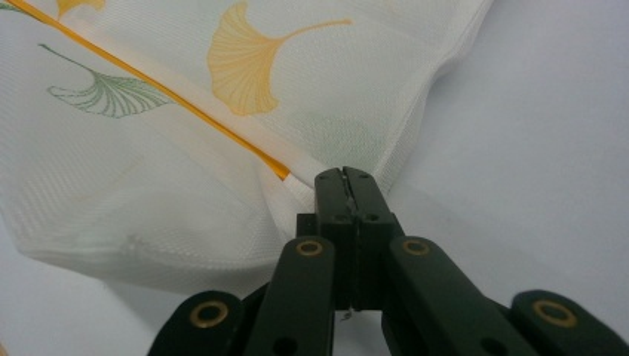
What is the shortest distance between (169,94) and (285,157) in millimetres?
82

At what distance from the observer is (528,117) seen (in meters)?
0.120

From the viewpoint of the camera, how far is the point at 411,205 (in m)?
0.114

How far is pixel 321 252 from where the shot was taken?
6.7cm

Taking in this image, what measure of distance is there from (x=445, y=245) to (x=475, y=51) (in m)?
0.086

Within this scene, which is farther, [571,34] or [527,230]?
[571,34]

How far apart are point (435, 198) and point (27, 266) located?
0.152 metres

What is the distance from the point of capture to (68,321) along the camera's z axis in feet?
0.395

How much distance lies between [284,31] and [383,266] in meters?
0.133

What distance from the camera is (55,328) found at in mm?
120

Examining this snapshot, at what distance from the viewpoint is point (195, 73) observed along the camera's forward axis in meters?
0.159

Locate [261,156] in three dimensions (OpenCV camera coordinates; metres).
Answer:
(-0.020, -0.008, 0.121)

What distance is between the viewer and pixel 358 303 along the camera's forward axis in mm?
74

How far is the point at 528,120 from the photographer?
0.393 ft

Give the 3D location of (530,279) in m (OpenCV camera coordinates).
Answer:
(0.067, 0.031, 0.098)

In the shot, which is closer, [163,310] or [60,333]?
[163,310]

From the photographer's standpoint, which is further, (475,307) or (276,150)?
(276,150)

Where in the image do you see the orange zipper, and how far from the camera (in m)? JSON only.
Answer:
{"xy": [149, 77], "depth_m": 0.164}
